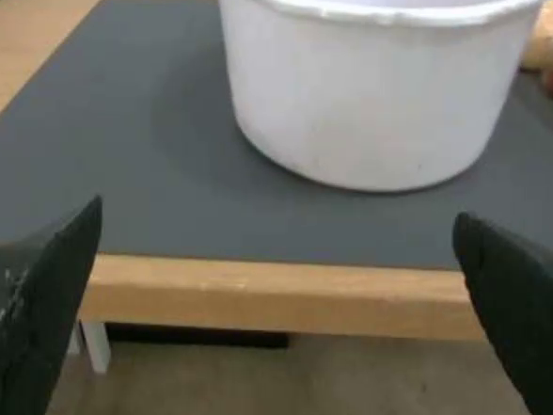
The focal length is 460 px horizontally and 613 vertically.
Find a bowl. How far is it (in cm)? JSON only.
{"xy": [382, 45], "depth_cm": 23.2}
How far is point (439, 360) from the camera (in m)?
1.191
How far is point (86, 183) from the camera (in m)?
0.308
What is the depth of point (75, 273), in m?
0.112
